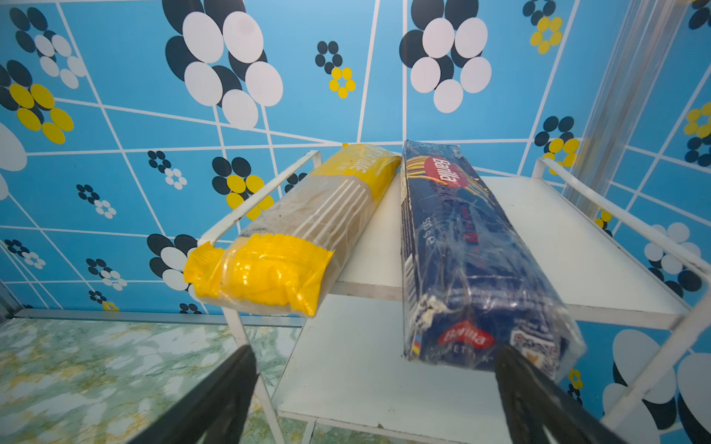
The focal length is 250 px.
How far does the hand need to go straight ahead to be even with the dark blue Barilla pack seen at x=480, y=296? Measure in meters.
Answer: 0.013 m
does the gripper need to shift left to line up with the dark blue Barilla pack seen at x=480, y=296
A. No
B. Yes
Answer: A
